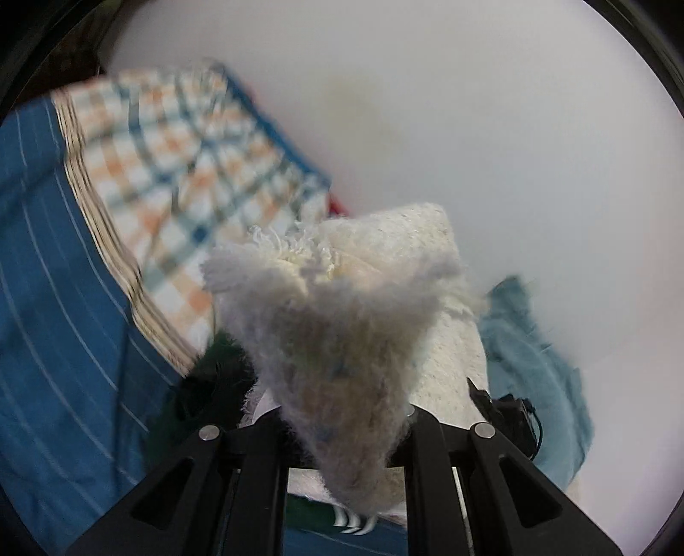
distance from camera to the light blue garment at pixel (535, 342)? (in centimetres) 67.4 cm.
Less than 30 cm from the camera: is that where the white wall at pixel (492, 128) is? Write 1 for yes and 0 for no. 0
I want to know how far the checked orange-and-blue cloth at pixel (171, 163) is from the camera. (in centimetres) 34.3 cm.
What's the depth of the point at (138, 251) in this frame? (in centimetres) 25.7 cm.
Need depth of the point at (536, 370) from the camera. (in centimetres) 59.3 cm.
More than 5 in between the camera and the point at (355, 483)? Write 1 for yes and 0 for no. 0
